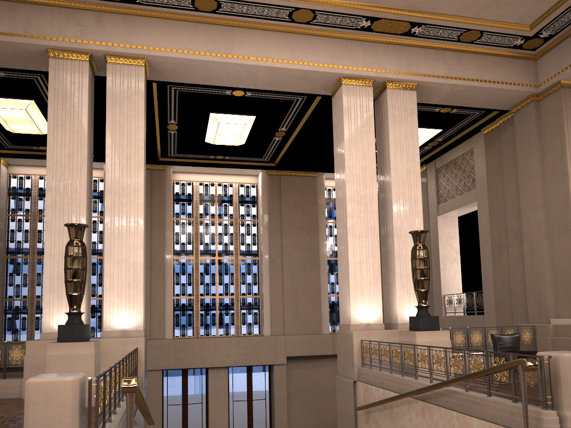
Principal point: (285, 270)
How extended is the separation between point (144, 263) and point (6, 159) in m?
8.89

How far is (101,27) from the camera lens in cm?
929

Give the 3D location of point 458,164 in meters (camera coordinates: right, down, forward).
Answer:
(5.28, -3.24, 14.99)

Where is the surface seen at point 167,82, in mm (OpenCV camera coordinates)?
(-2548, -4037, 10565)

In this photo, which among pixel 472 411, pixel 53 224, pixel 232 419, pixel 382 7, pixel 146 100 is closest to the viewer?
pixel 472 411

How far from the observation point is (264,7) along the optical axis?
9491 mm

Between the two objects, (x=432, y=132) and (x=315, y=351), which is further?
(x=315, y=351)

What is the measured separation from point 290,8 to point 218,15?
142 centimetres

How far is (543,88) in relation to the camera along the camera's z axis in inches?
444

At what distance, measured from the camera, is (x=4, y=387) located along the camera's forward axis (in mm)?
8322

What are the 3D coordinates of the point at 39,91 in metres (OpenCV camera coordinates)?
(-5.57, -4.06, 11.13)

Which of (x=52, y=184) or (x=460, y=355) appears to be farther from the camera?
(x=460, y=355)

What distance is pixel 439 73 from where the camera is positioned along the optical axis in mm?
10866

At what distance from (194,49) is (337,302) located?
34.2 ft

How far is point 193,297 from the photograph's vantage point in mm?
16549

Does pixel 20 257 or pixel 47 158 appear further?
pixel 20 257

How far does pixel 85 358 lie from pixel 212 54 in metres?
6.27

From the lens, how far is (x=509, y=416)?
529cm

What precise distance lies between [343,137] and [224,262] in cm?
771

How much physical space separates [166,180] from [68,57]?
700 cm

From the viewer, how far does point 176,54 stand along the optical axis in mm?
9558

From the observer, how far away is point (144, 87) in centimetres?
953

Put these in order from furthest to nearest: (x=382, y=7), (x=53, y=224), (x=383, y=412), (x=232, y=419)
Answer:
1. (x=232, y=419)
2. (x=382, y=7)
3. (x=53, y=224)
4. (x=383, y=412)
